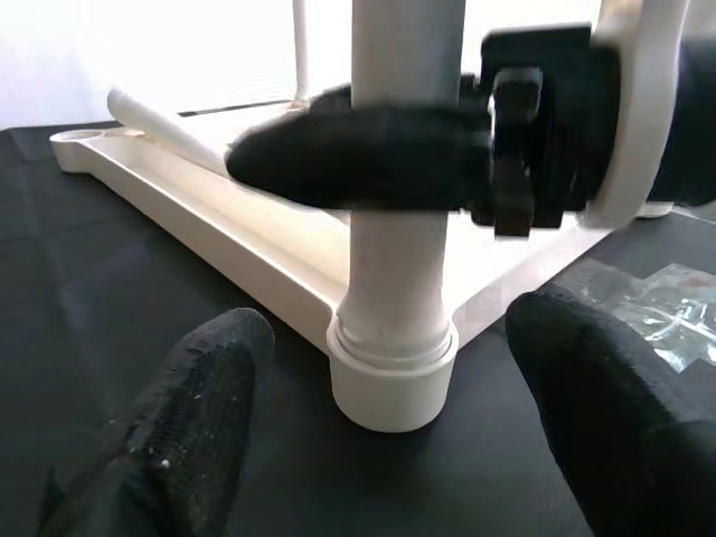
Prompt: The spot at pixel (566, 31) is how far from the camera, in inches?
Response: 5

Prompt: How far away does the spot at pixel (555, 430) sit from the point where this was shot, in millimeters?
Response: 79

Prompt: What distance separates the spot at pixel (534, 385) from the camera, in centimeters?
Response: 9

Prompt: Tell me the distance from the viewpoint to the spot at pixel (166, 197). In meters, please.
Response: 0.32

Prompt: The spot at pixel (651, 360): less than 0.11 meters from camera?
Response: Yep

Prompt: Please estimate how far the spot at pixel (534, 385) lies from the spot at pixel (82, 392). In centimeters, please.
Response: 20

